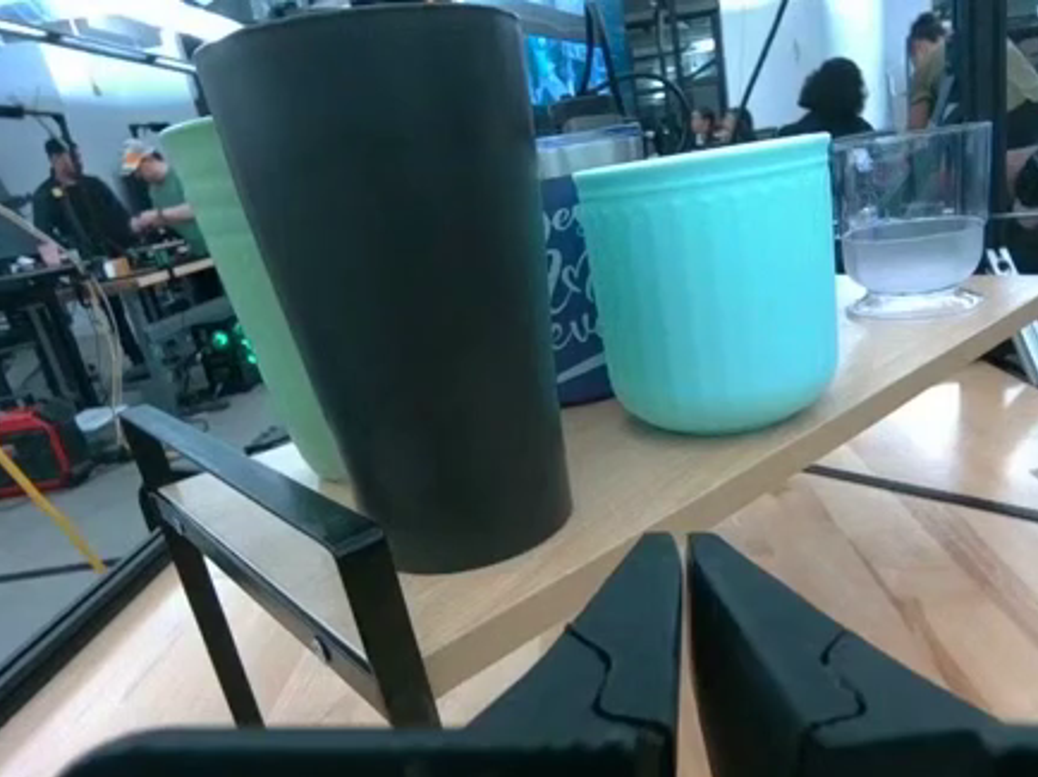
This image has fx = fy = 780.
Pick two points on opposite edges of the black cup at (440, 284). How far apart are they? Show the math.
True size ≈ 6.4 cm
Endpoints: (282, 305), (543, 271)
Size in the image = √((543 - 282)² + (305 - 271)²) = 263 px
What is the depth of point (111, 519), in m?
3.362
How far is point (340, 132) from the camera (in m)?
0.159
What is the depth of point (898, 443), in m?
0.606
